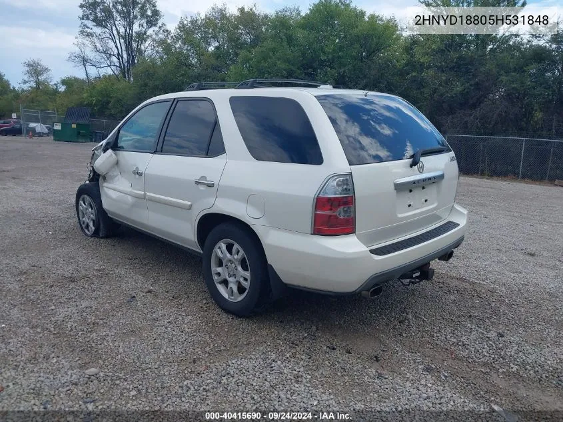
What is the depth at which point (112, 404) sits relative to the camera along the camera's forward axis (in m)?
2.82

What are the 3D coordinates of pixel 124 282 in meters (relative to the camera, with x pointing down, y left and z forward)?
(0.71, 1.57, 4.73)

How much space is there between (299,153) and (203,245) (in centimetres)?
137

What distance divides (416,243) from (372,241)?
46 centimetres

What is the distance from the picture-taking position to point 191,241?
4.30 m

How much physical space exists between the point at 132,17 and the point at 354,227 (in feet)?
179

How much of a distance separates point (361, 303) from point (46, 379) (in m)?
2.58

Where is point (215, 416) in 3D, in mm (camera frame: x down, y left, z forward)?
(1193, 383, 2746)

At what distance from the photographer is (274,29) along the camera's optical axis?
24078 mm

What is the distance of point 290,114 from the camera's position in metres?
3.63

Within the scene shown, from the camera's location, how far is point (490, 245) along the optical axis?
21.0 ft

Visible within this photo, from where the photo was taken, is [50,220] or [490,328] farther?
[50,220]

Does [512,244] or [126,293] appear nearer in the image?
[126,293]

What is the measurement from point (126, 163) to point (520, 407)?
4.28 metres

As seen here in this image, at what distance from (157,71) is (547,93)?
25.2 meters

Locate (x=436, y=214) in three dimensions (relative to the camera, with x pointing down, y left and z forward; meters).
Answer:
(0.03, -1.30, 3.98)

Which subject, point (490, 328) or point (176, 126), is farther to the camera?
point (176, 126)

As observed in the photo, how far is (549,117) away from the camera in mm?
16641

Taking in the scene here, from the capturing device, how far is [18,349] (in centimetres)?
339

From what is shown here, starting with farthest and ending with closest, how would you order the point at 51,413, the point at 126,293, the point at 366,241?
the point at 126,293
the point at 366,241
the point at 51,413

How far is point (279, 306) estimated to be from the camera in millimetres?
4168

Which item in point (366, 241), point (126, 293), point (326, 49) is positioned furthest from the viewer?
point (326, 49)

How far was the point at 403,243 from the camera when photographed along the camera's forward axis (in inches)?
141
